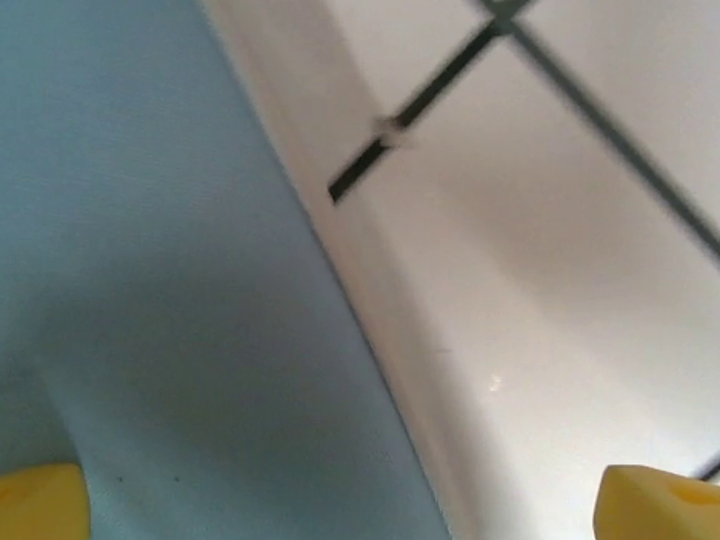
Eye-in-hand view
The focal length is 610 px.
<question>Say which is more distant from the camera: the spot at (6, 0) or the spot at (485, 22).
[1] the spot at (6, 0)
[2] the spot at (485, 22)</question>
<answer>[2] the spot at (485, 22)</answer>
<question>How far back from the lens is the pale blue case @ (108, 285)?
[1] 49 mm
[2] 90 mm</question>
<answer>[2] 90 mm</answer>
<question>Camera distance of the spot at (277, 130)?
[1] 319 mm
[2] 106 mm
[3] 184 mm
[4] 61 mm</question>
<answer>[2] 106 mm</answer>
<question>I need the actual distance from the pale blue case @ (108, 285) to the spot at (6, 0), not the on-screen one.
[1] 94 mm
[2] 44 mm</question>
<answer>[2] 44 mm</answer>
